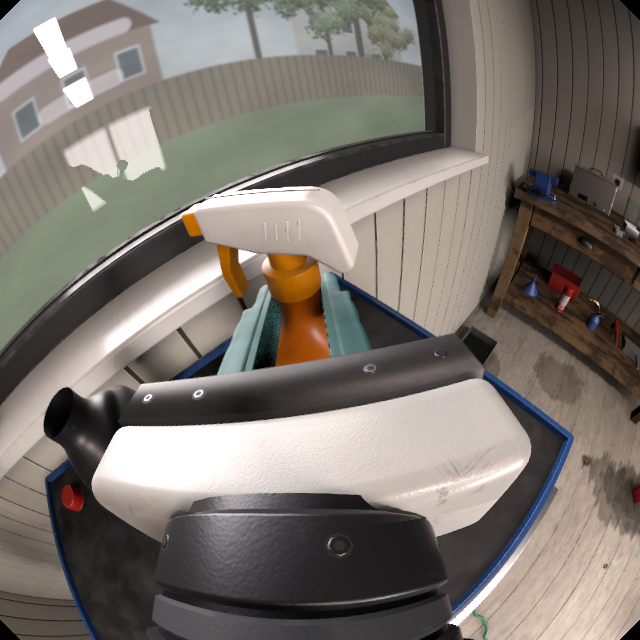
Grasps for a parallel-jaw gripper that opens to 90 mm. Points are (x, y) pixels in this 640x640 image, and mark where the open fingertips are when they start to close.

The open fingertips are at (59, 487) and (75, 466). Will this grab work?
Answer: No

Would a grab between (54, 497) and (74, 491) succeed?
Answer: No

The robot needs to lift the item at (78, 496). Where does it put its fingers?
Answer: [[73, 516], [77, 482]]

